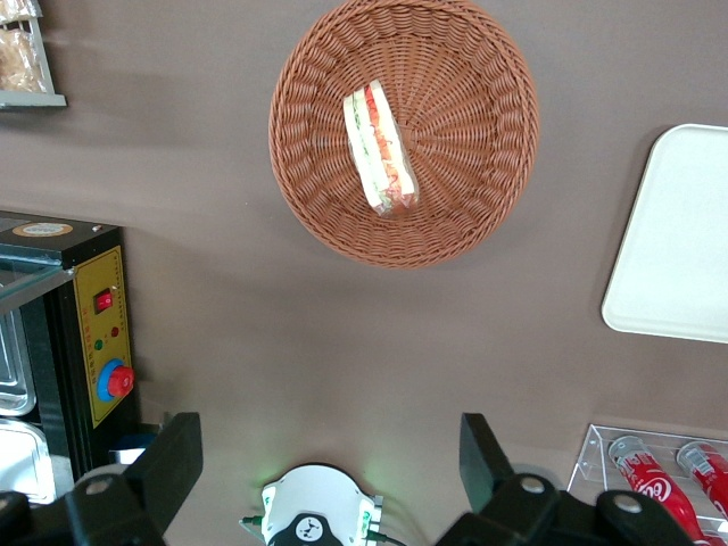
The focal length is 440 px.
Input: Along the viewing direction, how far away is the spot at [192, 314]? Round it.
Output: About 0.64 metres from the camera.
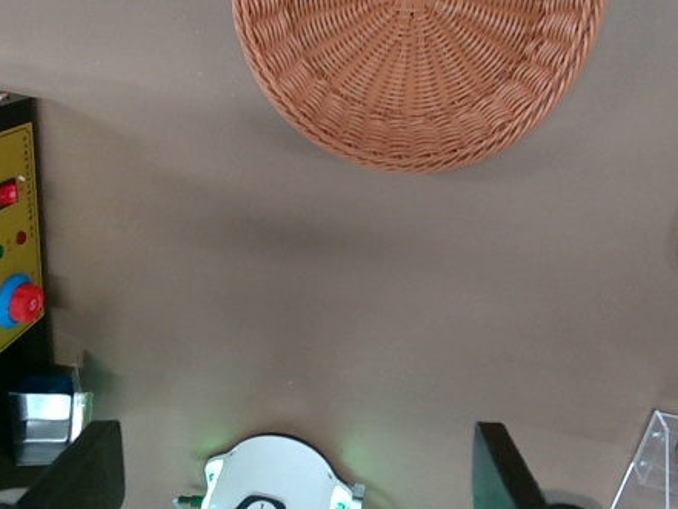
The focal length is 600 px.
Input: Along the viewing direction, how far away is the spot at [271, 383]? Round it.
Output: About 0.71 metres from the camera.
